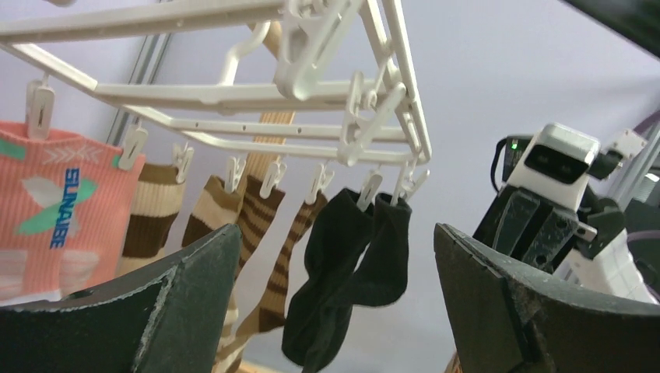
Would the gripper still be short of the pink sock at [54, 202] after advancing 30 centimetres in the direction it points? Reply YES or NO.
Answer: NO
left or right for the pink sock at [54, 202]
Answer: left
